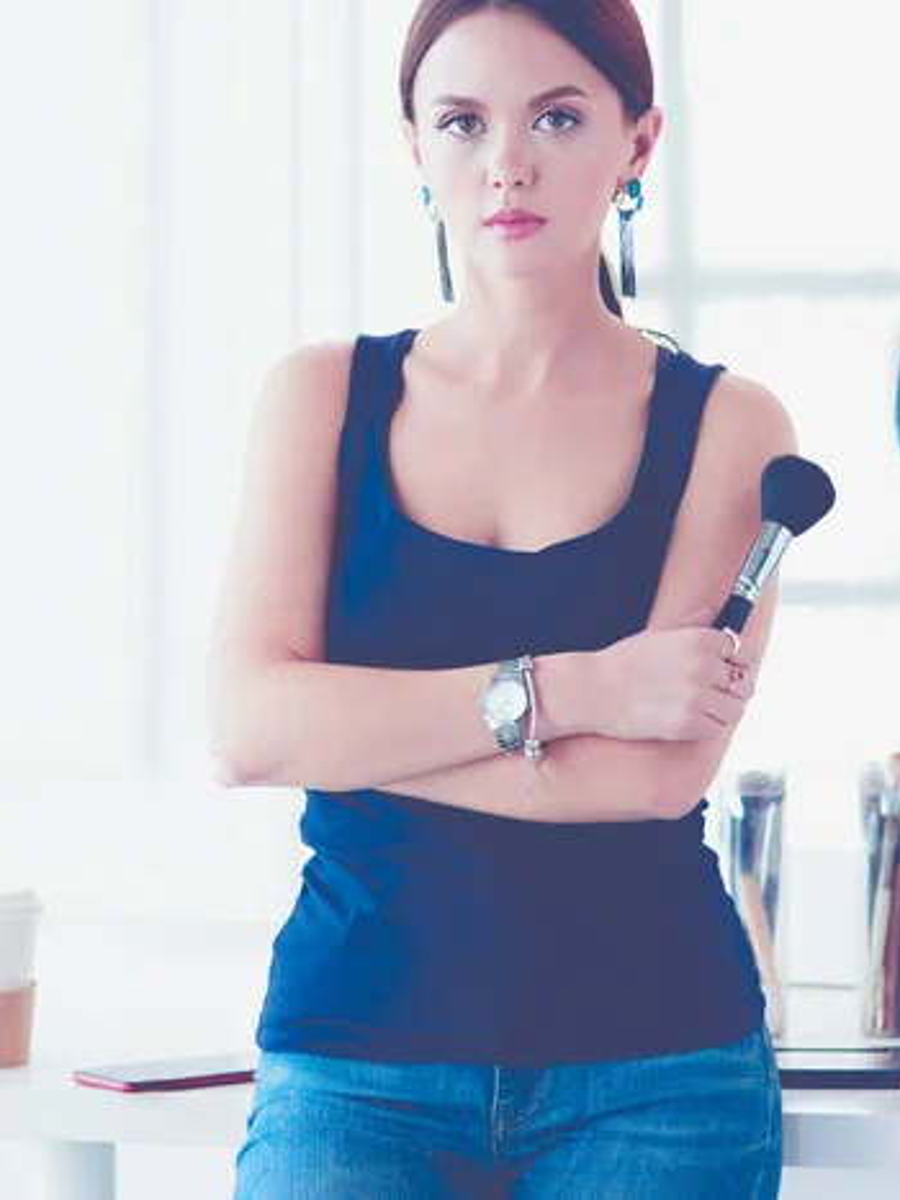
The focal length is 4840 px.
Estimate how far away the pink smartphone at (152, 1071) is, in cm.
358.1
